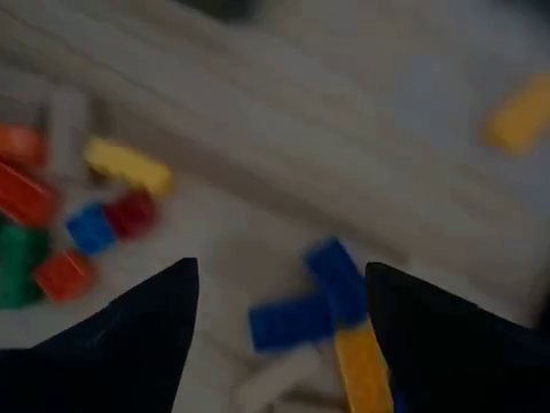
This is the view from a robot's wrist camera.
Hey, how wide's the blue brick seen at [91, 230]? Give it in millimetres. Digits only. 33
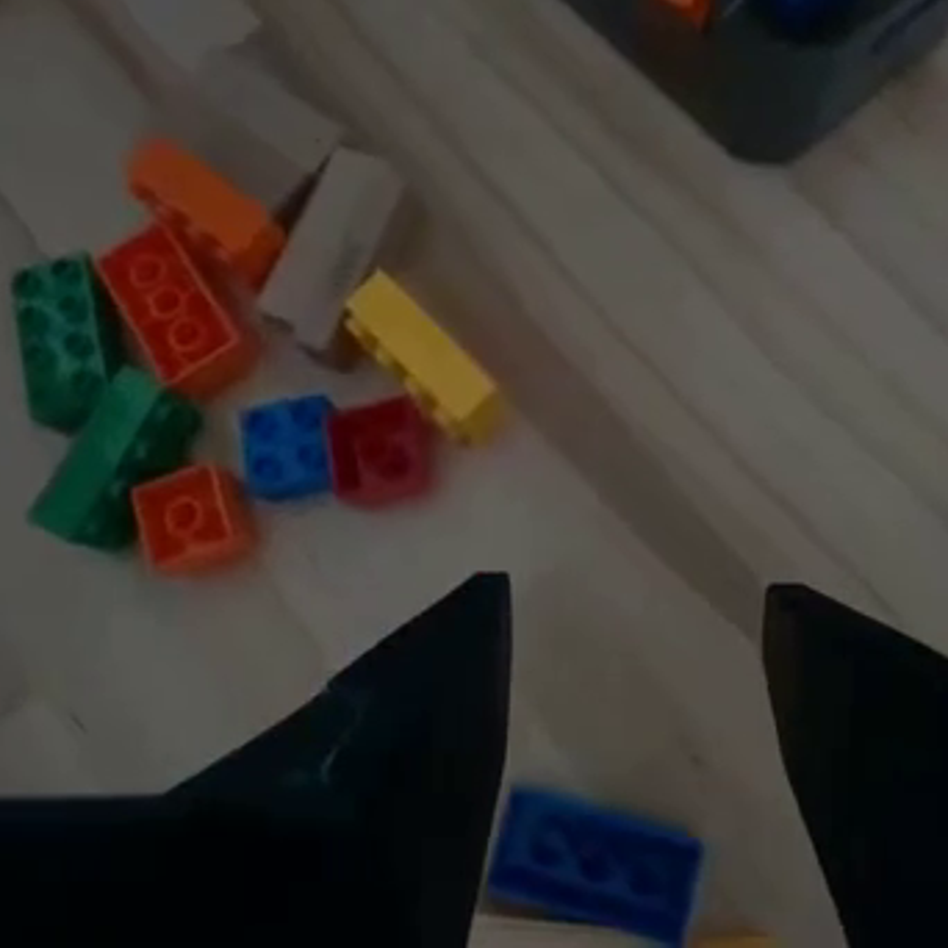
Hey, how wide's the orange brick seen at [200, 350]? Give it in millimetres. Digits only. 35
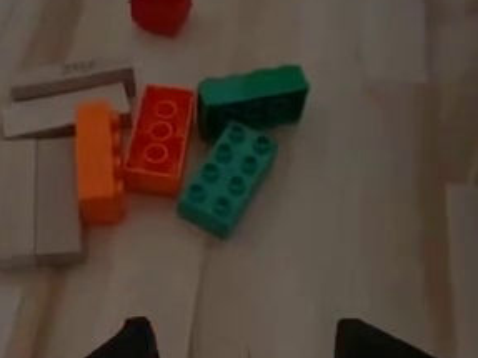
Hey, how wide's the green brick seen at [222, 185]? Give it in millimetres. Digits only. 33
